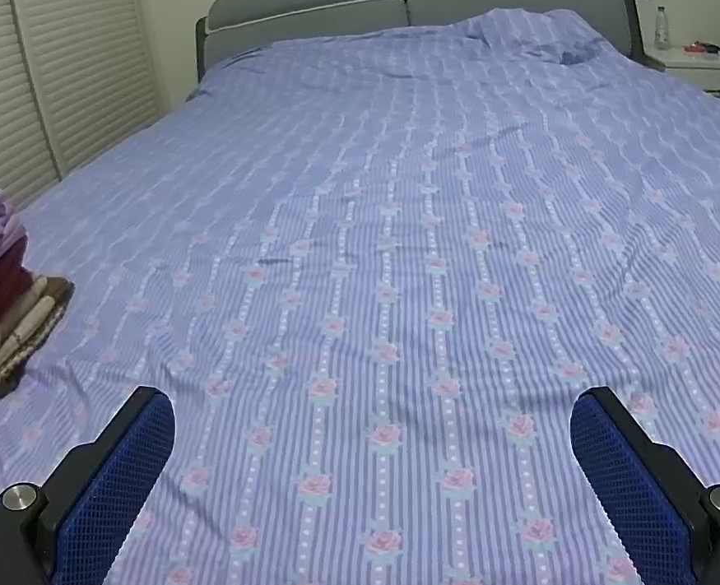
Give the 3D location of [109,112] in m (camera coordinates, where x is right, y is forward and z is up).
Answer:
(-1.196, 2.084, 0.824)

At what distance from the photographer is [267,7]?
1879 millimetres

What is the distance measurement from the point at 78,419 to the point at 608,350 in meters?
0.497

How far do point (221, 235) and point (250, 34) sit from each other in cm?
160.4

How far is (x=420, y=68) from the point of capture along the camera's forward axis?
1348 millimetres

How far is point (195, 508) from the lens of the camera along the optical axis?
34.8cm

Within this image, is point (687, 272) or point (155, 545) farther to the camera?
point (687, 272)

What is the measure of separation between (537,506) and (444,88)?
1056 millimetres

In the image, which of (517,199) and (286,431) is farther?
(517,199)

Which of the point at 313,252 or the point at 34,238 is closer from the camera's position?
the point at 313,252

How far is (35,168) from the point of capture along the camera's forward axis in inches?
64.83

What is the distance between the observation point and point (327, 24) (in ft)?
5.963

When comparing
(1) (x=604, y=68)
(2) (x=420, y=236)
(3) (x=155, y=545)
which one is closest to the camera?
(3) (x=155, y=545)

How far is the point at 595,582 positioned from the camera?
10.03 inches

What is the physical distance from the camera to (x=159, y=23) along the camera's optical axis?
7.399 feet

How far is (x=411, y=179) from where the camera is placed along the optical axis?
0.717 m

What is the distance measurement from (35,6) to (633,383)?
2.265 metres

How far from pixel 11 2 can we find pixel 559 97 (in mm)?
1955

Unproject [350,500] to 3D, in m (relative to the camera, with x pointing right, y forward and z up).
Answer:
(-0.007, 0.337, -0.147)

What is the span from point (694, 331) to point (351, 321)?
0.323 meters

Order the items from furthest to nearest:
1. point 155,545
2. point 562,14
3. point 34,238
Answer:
point 562,14, point 34,238, point 155,545

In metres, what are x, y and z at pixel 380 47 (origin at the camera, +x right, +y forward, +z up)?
(0.067, 1.566, 0.819)

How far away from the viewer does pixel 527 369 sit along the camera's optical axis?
0.400 metres
